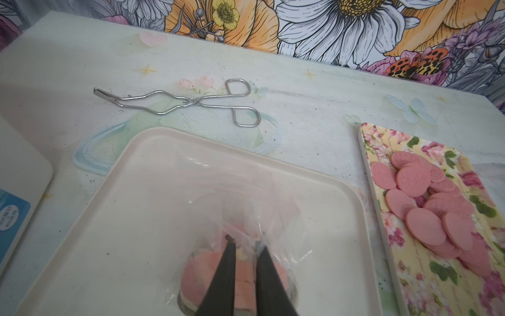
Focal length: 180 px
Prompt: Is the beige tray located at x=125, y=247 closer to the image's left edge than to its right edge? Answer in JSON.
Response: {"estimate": "yes"}

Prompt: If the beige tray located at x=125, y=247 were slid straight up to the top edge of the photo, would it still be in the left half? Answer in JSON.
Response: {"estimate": "yes"}

